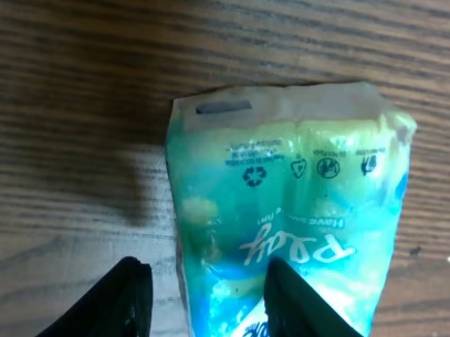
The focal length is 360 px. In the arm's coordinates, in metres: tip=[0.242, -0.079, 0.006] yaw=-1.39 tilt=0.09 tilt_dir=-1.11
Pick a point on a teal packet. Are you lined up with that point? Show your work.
Teal packet: pixel (289, 155)
Spot straight below the gripper: (202, 277)
Offset right in the image: about 0.019 m
Offset up in the image: about 0.037 m
Image right, in the arm's axes = (cos(yaw), sin(yaw)) = (cos(-1.39), sin(-1.39)) = (0.180, -0.984)
Image up, in the arm's axes = (-sin(yaw), cos(yaw)) = (0.984, 0.180)
Move = offset right * image right + offset up * image up = 0.019 * (0.180, -0.984) + 0.037 * (0.984, 0.180) = (0.040, -0.012) m
New position = tip + move = (0.242, -0.079) + (0.040, -0.012) = (0.282, -0.091) m
Length of the move = sqrt(0.040^2 + (-0.012)^2) = 0.042 m
Lined up (within 0.02 m)? 0.042 >= 0.02, so no
